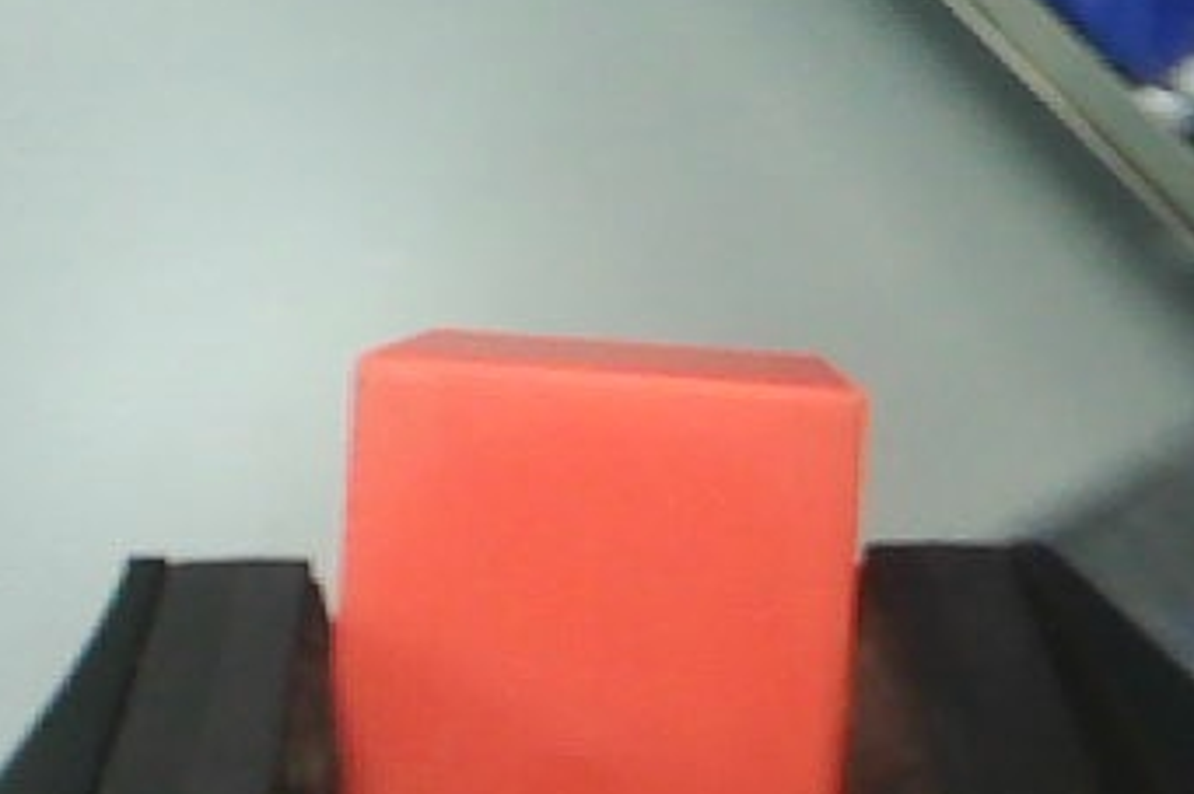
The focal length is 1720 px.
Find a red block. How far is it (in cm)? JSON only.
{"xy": [597, 610], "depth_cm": 11.3}
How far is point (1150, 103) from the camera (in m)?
1.16
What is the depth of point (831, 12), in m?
1.33
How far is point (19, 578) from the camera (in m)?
1.14
